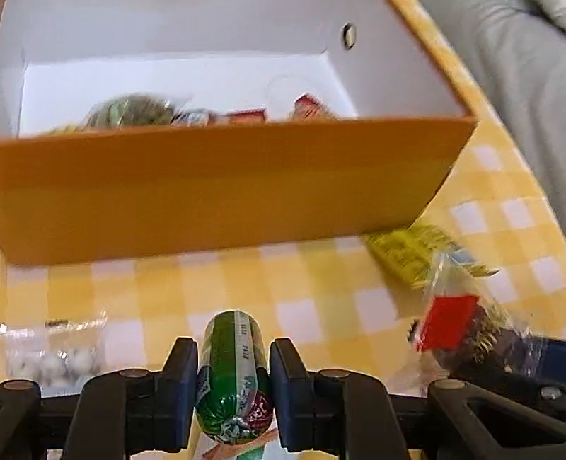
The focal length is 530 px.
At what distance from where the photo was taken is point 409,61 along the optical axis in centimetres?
37.4

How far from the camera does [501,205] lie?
1.430 feet

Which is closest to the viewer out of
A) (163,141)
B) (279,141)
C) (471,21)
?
(163,141)

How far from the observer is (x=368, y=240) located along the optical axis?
37.7 centimetres

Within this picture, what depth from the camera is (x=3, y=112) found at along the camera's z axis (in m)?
0.310

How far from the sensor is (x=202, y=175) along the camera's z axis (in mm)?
281

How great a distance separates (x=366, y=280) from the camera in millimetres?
361

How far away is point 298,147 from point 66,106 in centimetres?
22.0

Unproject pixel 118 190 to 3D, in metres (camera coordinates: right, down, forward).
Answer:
(-0.087, -0.021, 0.272)

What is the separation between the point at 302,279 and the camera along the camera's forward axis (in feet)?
1.150

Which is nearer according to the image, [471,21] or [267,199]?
[267,199]

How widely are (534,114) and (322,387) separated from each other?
66.4 centimetres

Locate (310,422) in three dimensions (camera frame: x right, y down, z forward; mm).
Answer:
(6, 40, 104)

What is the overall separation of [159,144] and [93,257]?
10.6 cm

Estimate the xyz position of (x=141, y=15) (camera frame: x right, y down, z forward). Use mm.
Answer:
(-116, -181, 408)

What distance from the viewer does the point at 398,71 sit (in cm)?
38.8

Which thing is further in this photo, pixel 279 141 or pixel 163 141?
pixel 279 141

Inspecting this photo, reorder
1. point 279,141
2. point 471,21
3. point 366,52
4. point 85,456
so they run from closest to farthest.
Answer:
point 85,456 → point 279,141 → point 366,52 → point 471,21

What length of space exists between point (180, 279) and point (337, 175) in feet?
0.386

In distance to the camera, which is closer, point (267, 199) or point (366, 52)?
point (267, 199)

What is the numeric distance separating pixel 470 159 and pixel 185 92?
0.260 metres

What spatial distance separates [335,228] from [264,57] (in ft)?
0.667

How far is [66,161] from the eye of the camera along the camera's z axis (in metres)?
0.243
